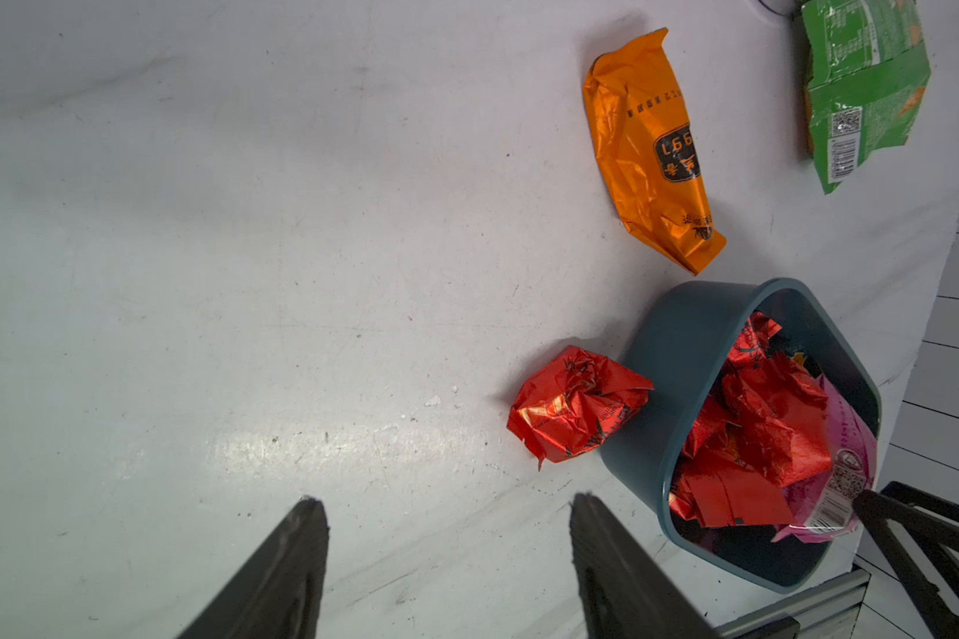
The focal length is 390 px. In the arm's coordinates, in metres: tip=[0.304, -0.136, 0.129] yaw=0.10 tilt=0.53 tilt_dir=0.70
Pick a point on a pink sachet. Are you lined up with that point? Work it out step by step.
Pink sachet: pixel (821, 499)
Where the gripper would land: (329, 357)
Gap right in the picture: about 0.291 m
Gap up in the picture: about -0.107 m
Picture right, in the arm's axes = (cos(yaw), sin(yaw)) = (cos(0.10), sin(0.10)) = (0.995, 0.100)
Picture up, in the arm's axes = (-sin(yaw), cos(yaw)) = (-0.100, 0.995)
Move = gap right * picture right + gap up * picture up = 0.291 * (0.995, 0.100) + (-0.107) * (-0.100, 0.995) = (0.300, -0.077) m
Target = tip + move = (0.304, -0.136) + (0.300, -0.077) = (0.604, -0.213) m
Length of the move = sqrt(0.300^2 + (-0.077)^2) = 0.310 m
Lined up (within 0.02 m)? 0.310 >= 0.02, so no
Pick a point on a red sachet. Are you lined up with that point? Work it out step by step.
Red sachet: pixel (583, 395)
Where the gripper would land: (329, 357)
Gap right in the picture: about 0.140 m
Gap up in the picture: about -0.033 m
Picture right, in the arm's axes = (cos(yaw), sin(yaw)) = (cos(0.10), sin(0.10)) = (0.995, 0.100)
Picture up, in the arm's axes = (-sin(yaw), cos(yaw)) = (-0.100, 0.995)
Move = gap right * picture right + gap up * picture up = 0.140 * (0.995, 0.100) + (-0.033) * (-0.100, 0.995) = (0.143, -0.019) m
Target = tip + move = (0.304, -0.136) + (0.143, -0.019) = (0.447, -0.155) m
Length of the move = sqrt(0.143^2 + (-0.019)^2) = 0.144 m
Lined up (within 0.02 m)? 0.144 >= 0.02, so no
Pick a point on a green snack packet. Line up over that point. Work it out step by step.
Green snack packet: pixel (871, 69)
Where the gripper would land: (329, 357)
Gap right in the picture: about 0.341 m
Gap up in the picture: about 0.151 m
Picture right, in the arm's axes = (cos(yaw), sin(yaw)) = (cos(0.10), sin(0.10)) = (0.995, 0.100)
Picture up, in the arm's axes = (-sin(yaw), cos(yaw)) = (-0.100, 0.995)
Move = gap right * picture right + gap up * picture up = 0.341 * (0.995, 0.100) + 0.151 * (-0.100, 0.995) = (0.324, 0.184) m
Target = tip + move = (0.304, -0.136) + (0.324, 0.184) = (0.628, 0.048) m
Length of the move = sqrt(0.324^2 + 0.184^2) = 0.373 m
Lined up to begin with (within 0.02 m)? 0.373 >= 0.02, so no
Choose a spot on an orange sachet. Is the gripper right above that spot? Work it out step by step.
Orange sachet: pixel (634, 98)
Where the gripper would land: (329, 357)
Gap right in the picture: about 0.159 m
Gap up in the picture: about 0.122 m
Picture right, in the arm's axes = (cos(yaw), sin(yaw)) = (cos(0.10), sin(0.10)) = (0.995, 0.100)
Picture up, in the arm's axes = (-sin(yaw), cos(yaw)) = (-0.100, 0.995)
Move = gap right * picture right + gap up * picture up = 0.159 * (0.995, 0.100) + 0.122 * (-0.100, 0.995) = (0.146, 0.137) m
Target = tip + move = (0.304, -0.136) + (0.146, 0.137) = (0.450, 0.001) m
Length of the move = sqrt(0.146^2 + 0.137^2) = 0.200 m
Lined up (within 0.02 m)? 0.200 >= 0.02, so no
